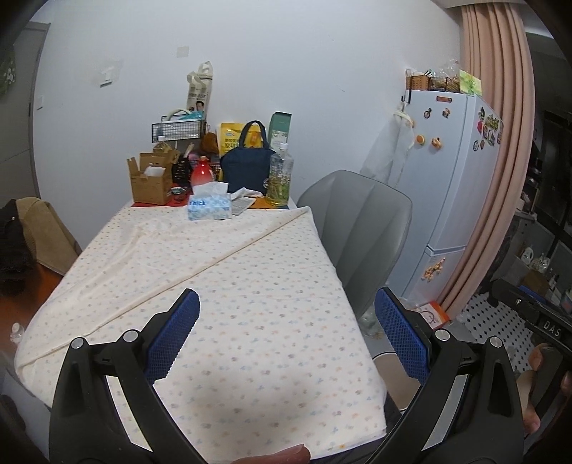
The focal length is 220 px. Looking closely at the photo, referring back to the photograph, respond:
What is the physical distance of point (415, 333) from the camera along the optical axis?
6.9 centimetres

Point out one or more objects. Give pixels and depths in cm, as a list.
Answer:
- cardboard box (150, 178): 66.8 cm
- plastic bottle (280, 174): 78.1 cm
- tabletop (249, 285): 44.6 cm
- navy bag (247, 168): 82.7 cm
- tissue box (209, 206): 63.2 cm

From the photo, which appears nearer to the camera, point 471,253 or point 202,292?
point 202,292

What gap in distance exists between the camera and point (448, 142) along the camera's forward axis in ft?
2.722

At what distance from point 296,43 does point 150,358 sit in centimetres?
132.8

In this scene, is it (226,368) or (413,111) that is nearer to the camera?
(226,368)

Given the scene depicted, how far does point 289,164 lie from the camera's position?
77.4 cm

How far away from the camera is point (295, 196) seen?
51.54 inches

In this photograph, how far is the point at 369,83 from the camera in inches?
40.59

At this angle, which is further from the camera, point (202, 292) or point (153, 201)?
point (153, 201)

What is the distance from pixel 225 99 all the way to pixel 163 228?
783mm

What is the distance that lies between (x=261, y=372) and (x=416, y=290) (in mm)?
1201

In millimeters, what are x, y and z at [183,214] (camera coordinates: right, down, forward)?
(-332, -48, 660)

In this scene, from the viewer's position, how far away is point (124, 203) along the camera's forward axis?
1093mm

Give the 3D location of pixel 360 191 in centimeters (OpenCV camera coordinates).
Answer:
(29.2, -14.5, 81.7)

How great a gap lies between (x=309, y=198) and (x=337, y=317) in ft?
1.905

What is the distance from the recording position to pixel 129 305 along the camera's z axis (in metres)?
0.321

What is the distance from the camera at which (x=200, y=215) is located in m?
0.630
